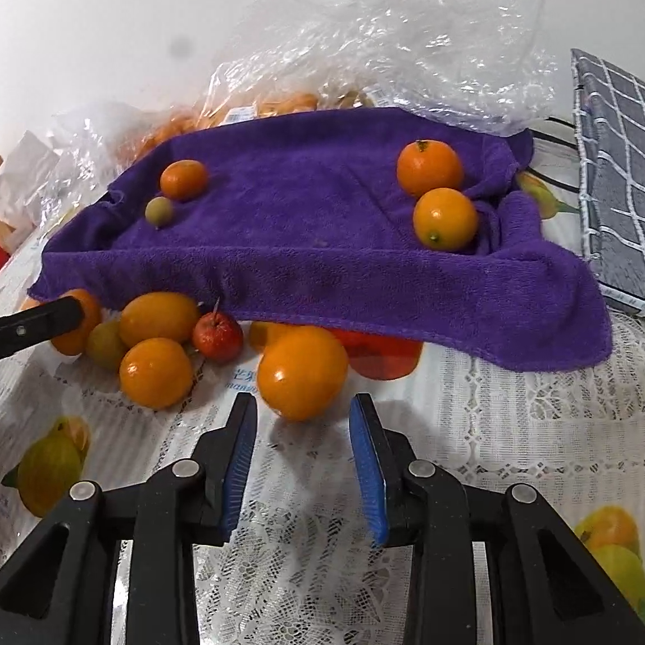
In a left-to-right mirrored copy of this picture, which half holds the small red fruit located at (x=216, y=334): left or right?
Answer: right
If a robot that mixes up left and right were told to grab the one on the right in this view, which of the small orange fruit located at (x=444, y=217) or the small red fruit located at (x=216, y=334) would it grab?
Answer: the small red fruit
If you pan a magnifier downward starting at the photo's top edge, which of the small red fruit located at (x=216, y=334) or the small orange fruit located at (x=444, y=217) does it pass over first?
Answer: the small orange fruit
